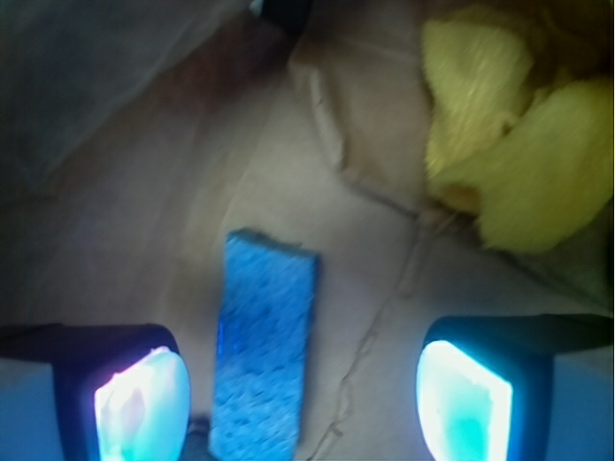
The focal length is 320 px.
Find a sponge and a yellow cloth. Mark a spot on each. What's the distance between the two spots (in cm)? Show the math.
Sponge: at (260, 346), depth: about 8.9 cm
Yellow cloth: at (519, 144), depth: about 6.7 cm
Difference across the image: about 7.9 cm
Depth difference = 8.9 - 6.7 = 2.2 cm
Straight-line distance = sqrt(difference across the image^2 + depth difference^2) = sqrt(7.9^2 + 2.2^2) = 8.2 cm
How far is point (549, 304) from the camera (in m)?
0.098
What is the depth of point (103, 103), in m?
0.064
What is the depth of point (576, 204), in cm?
6.7
